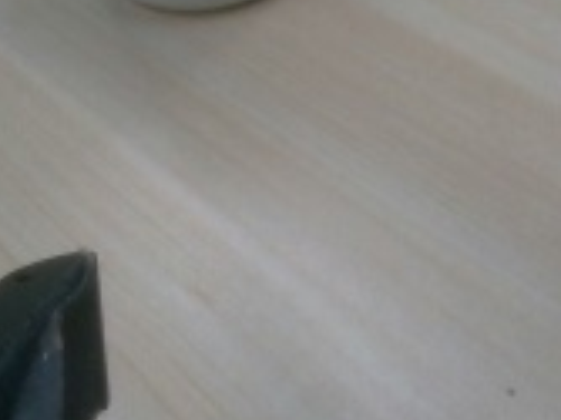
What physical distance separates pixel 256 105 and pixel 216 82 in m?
0.015

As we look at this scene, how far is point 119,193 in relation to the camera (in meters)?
0.182

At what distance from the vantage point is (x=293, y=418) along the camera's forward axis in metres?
0.144

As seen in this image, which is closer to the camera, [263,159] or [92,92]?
[263,159]

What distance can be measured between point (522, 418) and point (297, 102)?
0.320 feet

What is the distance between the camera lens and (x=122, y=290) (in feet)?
0.544

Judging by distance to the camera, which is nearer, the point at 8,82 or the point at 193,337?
the point at 193,337

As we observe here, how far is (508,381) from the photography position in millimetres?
143

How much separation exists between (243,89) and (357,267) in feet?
0.210

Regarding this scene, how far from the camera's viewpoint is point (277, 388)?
0.485 ft

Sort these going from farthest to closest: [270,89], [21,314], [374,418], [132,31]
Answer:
[132,31]
[270,89]
[374,418]
[21,314]

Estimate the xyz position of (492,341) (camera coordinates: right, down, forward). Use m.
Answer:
(0.044, 0.027, 0.148)

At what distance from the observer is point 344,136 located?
0.185m

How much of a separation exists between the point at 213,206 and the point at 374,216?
0.039 m

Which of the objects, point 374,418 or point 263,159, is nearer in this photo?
point 374,418

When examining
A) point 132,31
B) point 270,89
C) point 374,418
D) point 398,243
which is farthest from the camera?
point 132,31

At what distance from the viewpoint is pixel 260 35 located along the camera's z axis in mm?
210

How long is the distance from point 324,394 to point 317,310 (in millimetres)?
19

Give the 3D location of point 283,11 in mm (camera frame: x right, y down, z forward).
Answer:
(1, -57, 214)

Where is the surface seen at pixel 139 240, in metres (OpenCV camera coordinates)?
(-0.033, 0.007, 0.173)

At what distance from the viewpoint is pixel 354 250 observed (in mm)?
165

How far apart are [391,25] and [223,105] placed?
0.053 metres

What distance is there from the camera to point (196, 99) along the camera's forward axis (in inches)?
7.80
